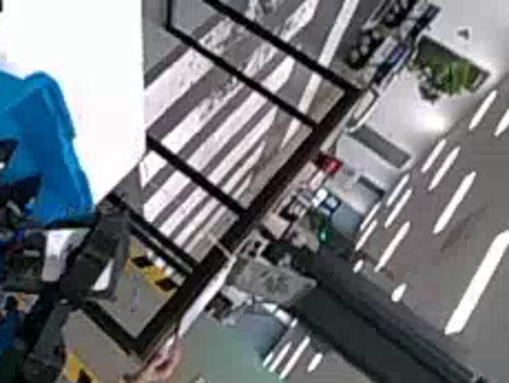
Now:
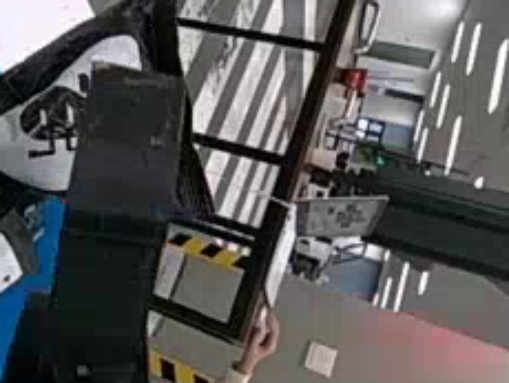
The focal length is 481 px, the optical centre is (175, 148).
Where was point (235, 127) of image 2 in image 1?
[208, 155]
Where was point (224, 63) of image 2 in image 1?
[222, 95]
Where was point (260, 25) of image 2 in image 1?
[267, 73]
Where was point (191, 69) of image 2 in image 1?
[192, 89]
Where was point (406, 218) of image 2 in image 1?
[324, 304]
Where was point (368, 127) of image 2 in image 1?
[325, 199]
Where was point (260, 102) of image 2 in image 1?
[239, 141]
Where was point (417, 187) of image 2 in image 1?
[345, 279]
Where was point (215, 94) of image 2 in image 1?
[202, 119]
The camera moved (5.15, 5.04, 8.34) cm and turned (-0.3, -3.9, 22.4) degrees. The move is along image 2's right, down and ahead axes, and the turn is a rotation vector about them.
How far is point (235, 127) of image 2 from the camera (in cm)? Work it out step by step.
In image 1: (208, 155)
Lens distortion: small
Without the rotation = (208, 155) rotated by (0.3, 3.9, -22.4) degrees = (240, 133)
Parallax in y = 133 - 127 = 6 px, too small to triangulate
Depth ≈ 428.7 cm
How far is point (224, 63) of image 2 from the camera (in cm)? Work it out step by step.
In image 1: (222, 95)
Lens distortion: small
Without the rotation = (222, 95) rotated by (0.3, 3.9, -22.4) degrees = (230, 72)
Parallax in y = 72 - 63 = 9 px, too small to triangulate
Depth ≈ 358.0 cm
